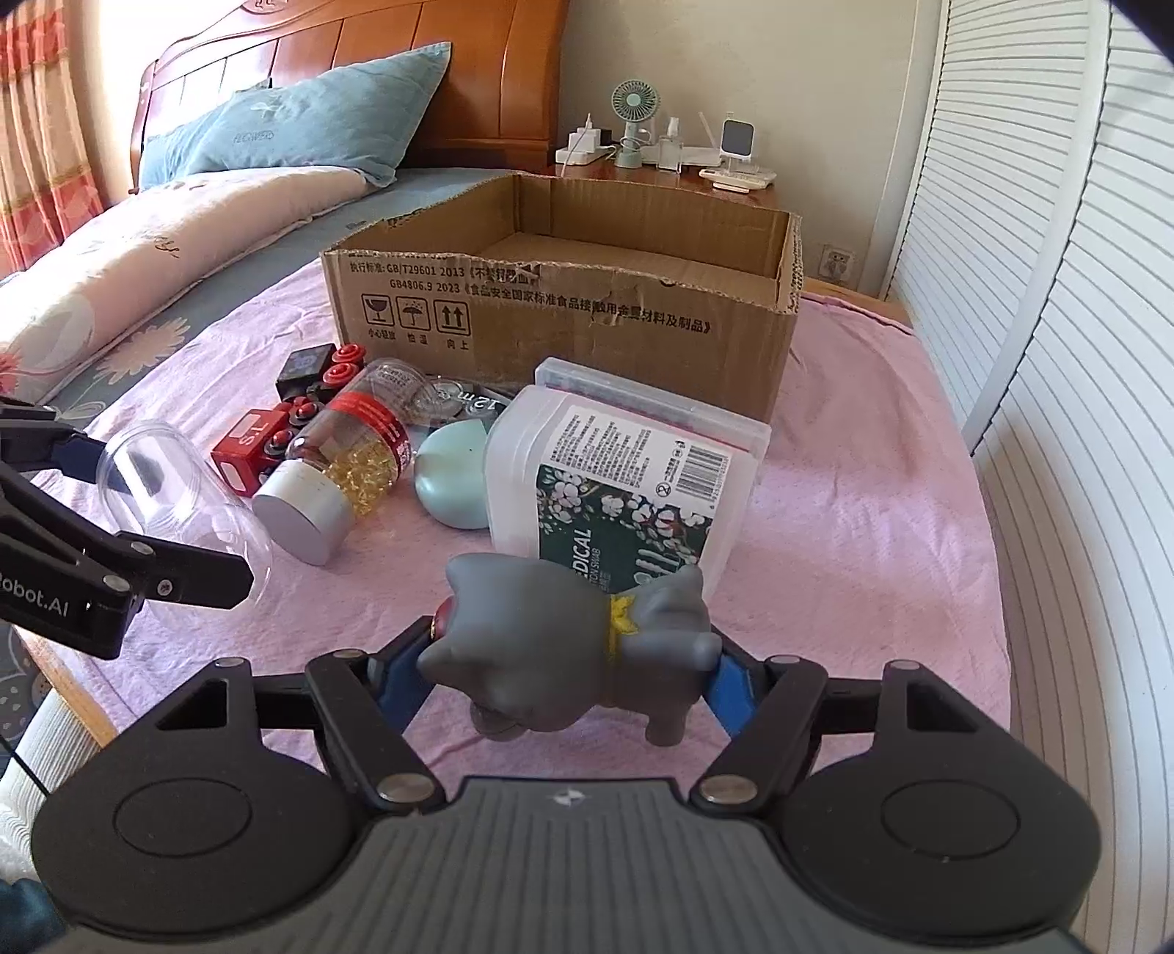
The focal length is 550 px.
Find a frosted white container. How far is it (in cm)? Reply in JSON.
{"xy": [613, 478], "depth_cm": 16.2}
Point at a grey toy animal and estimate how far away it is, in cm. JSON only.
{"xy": [536, 643], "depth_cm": 11.8}
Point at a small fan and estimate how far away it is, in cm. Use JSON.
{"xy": [633, 100], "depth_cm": 92.7}
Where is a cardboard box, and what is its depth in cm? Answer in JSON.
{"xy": [674, 289], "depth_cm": 21.6}
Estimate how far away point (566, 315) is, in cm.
24.2
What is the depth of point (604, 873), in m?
0.044
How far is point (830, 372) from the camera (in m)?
0.327
